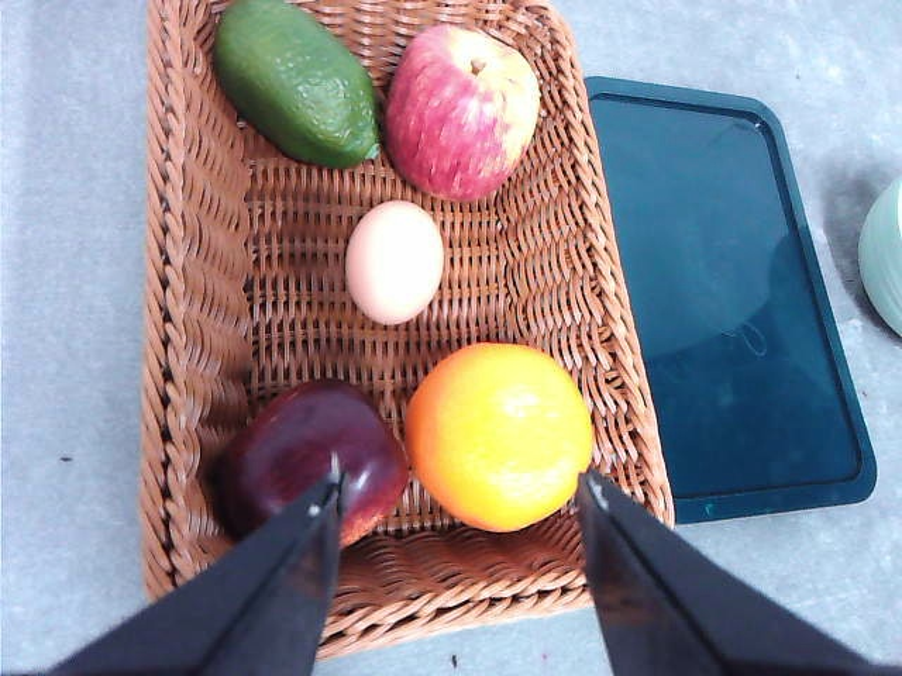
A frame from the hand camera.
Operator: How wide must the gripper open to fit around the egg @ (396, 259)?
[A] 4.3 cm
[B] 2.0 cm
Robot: [A] 4.3 cm
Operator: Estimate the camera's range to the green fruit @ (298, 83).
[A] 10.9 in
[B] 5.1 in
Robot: [A] 10.9 in
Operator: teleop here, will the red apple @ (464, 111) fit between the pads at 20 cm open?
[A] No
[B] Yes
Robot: [B] Yes
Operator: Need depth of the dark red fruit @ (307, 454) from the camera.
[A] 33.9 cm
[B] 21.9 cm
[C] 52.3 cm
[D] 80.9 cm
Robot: [B] 21.9 cm
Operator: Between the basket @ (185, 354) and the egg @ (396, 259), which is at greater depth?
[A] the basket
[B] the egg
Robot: [B] the egg
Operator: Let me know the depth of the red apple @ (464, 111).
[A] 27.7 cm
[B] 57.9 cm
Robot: [A] 27.7 cm
